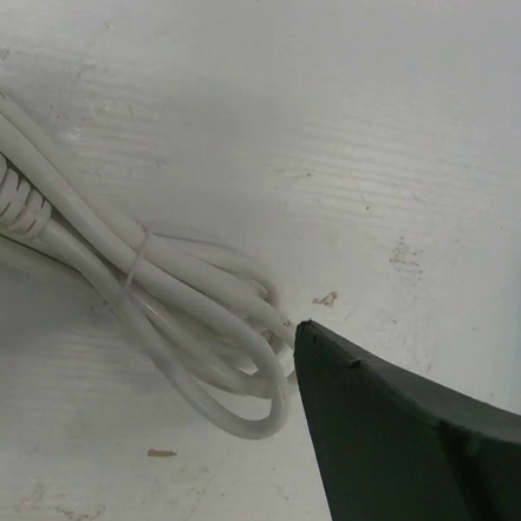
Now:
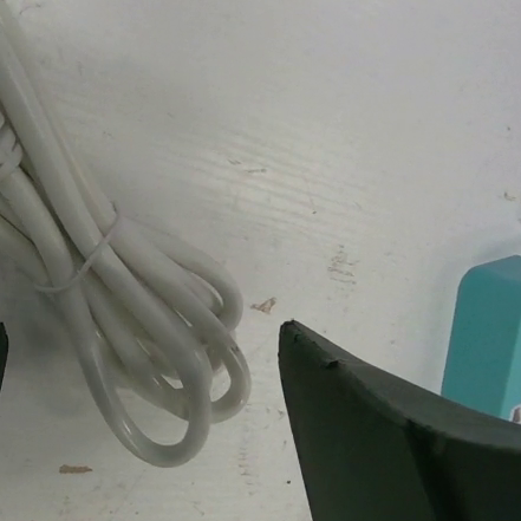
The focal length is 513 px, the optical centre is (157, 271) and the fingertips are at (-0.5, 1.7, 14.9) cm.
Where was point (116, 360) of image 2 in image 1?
[181, 355]
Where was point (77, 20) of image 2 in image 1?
[125, 72]
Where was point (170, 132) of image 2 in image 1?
[218, 151]
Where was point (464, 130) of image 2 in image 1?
out of view
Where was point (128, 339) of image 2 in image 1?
[185, 337]
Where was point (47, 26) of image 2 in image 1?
[101, 82]
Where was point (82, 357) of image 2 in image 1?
[150, 355]
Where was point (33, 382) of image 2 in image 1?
[119, 375]
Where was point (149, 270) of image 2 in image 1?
[190, 277]
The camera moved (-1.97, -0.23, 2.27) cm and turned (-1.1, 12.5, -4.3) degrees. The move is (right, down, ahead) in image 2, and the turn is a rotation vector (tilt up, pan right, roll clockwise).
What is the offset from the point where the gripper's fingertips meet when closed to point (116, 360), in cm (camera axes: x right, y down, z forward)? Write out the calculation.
Same point in image 1: (181, 355)
Lens distortion: small
Without the rotation = (181, 355) rotated by (1.1, -12.5, 4.3) degrees = (62, 343)
Parallax in x = 62 - 116 = -54 px
Pixels from centre = 62 - 157 = -95 px
Depth = (focal length * move right - pixels from centre * move ahead) / parallax = (513 * (-1.97) - (-95) * 2.27) / (-54) = (-1010.61 - (-215.65)) / (-54) = -794.96 / (-54) = 14.7 cm
Right of the camera = (x - centre x) * depth / focal length = (116 - 157) * 14.7 / 513 = -1.2 cm
Down from the camera = (y - centre y) * depth / focal length = (360 - 271) * 14.7 / 513 = 2.6 cm
From the fingertips = (right, down, depth) - fingertips = (-1.2, 2.6, 14.7) - (-0.5, 1.7, 14.9) = (-0.7, 0.9, -0.2) cm
Between the fingers? yes
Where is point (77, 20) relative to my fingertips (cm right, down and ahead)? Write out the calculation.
Same point in image 1: (125, 72)
Lens distortion: small
Without the rotation = (125, 72) rotated by (1.1, -12.5, 4.3) degrees = (25, 47)
Parallax in x = 25 - 77 = -52 px
Pixels from centre = 25 - 157 = -132 px
Depth = (focal length * move right - pixels from centre * move ahead) / parallax = (513 * (-1.97) - (-132) * 2.27) / (-52) = (-1010.61 - (-299.64)) / (-52) = -710.97 / (-52) = 13.7 cm
Right of the camera = (x - centre x) * depth / focal length = (77 - 157) * 13.7 / 513 = -2.1 cm
Down from the camera = (y - centre y) * depth / focal length = (20 - 271) * 13.7 / 513 = -6.7 cm
From the fingertips = (right, down, depth) - fingertips = (-2.1, -6.7, 13.7) - (-0.5, 1.7, 14.9) = (-1.6, -8.4, -1.2) cm
Between the fingers? no
